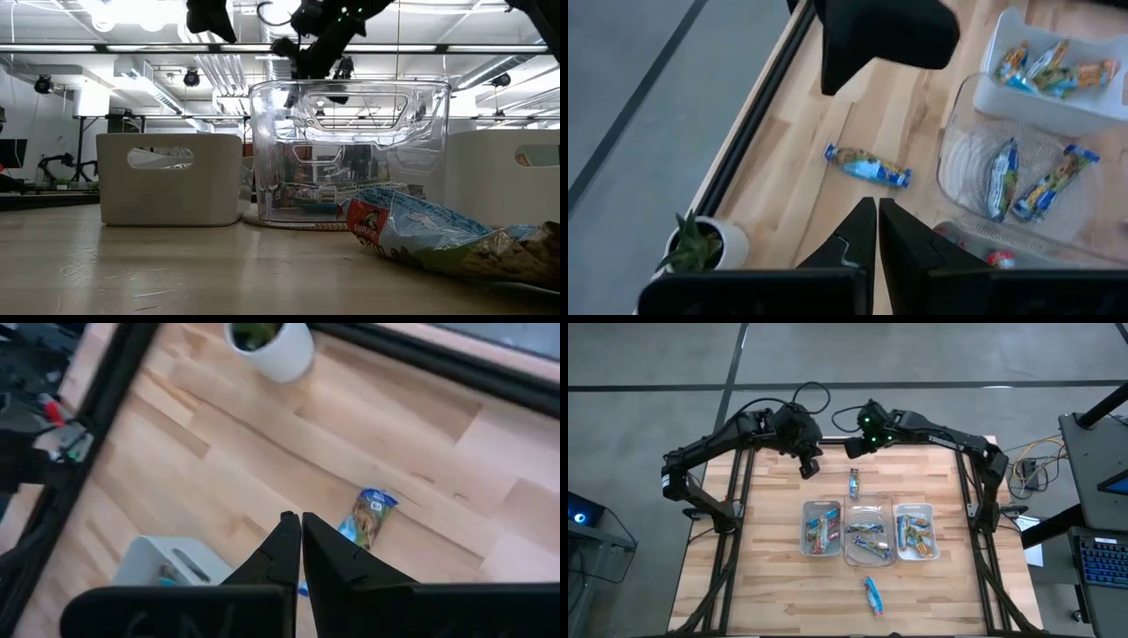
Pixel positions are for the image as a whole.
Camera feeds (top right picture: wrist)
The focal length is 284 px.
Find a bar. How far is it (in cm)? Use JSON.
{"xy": [865, 164], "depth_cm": 40.8}
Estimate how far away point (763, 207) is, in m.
0.415
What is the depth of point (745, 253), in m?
0.386
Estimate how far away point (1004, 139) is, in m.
0.423
